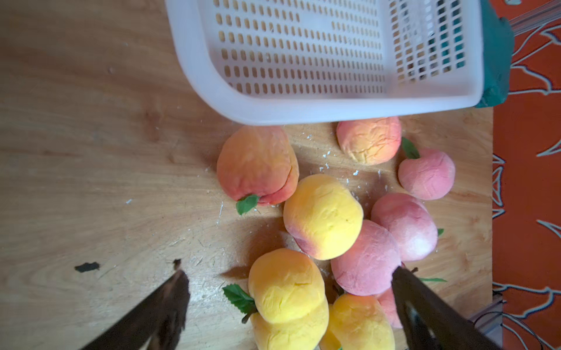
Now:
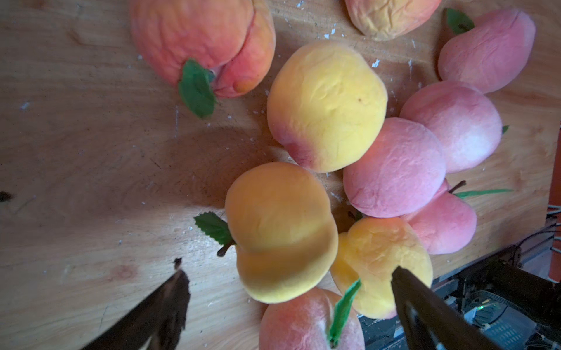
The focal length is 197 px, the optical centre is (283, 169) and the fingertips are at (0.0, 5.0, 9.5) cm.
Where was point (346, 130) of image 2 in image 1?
[338, 238]
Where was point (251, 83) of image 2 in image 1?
[281, 201]
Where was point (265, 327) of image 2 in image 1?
out of view
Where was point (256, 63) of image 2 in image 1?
[287, 194]
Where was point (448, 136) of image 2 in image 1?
[403, 237]
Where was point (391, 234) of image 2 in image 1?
[365, 310]
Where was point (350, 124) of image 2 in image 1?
[340, 235]
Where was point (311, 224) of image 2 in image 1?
[312, 302]
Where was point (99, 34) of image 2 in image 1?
[185, 156]
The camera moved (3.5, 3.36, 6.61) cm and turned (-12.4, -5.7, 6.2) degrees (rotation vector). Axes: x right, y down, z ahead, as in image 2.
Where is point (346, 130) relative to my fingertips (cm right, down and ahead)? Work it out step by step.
Match in image 1: (338, 238)
Lens distortion: small, but non-square pixels can throw off triangulation
Depth ≈ 11.2 cm
Right of the camera = (x - centre x) · depth / focal length = (346 - 283) · 11.2 / 197 = 3.6 cm
Down from the camera = (y - centre y) · depth / focal length = (130 - 169) · 11.2 / 197 = -2.2 cm
Offset = (right, down, depth) - fingertips = (3.6, -2.2, 11.2) - (0.0, 5.0, 9.5) = (3.6, -7.2, 1.7) cm
If I closed now, would that point be between the fingertips? no
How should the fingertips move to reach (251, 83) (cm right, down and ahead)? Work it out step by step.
Match in image 1: (281, 201)
Lens distortion: small, but non-square pixels can throw off triangulation
Depth ≈ 11.2 cm
Right of the camera ≈ -1.8 cm
Down from the camera ≈ -4.6 cm
Offset = (right, down, depth) - fingertips = (-1.8, -4.6, 11.2) - (0.0, 5.0, 9.5) = (-1.8, -9.6, 1.7) cm
If I closed now, would that point be between the fingertips? no
